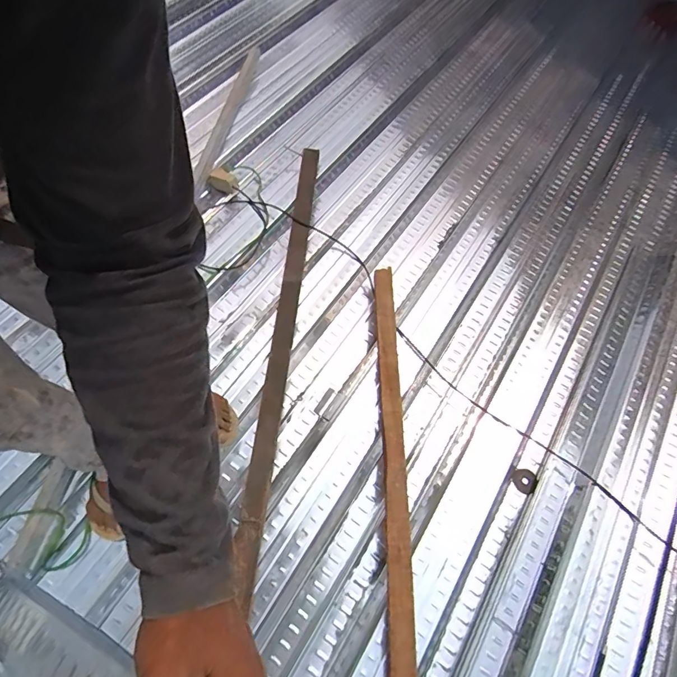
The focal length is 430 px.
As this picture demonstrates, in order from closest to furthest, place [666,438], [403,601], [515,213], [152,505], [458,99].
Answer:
[152,505] < [403,601] < [666,438] < [515,213] < [458,99]

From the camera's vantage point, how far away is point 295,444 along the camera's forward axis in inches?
47.72

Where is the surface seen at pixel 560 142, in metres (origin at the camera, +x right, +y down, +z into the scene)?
(0.941, -0.834, 1.835)

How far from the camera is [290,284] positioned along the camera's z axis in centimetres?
132.7

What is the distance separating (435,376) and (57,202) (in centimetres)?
117.9

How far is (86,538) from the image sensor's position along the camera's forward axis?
3.367 feet

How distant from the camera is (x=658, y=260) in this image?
1.586 meters

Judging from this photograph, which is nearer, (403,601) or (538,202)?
(403,601)

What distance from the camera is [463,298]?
1.453 meters

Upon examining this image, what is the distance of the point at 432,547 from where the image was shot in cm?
108.1

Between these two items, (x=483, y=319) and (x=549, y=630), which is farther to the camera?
(x=483, y=319)

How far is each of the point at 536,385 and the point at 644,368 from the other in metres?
0.358

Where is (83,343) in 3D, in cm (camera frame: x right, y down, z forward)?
(-17.6, 0.3, 29.8)

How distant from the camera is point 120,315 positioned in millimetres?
294

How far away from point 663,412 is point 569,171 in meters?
1.059

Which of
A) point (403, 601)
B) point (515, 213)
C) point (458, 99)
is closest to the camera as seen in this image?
point (403, 601)

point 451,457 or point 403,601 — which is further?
point 451,457

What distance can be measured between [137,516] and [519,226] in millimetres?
1672

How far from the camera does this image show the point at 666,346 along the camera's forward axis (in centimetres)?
139.5

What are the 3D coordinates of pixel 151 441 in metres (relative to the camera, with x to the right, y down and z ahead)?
(-0.125, 0.069, 0.288)

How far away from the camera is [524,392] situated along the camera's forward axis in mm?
1308

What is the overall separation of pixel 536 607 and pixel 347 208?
1.371 meters

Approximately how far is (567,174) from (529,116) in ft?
1.533
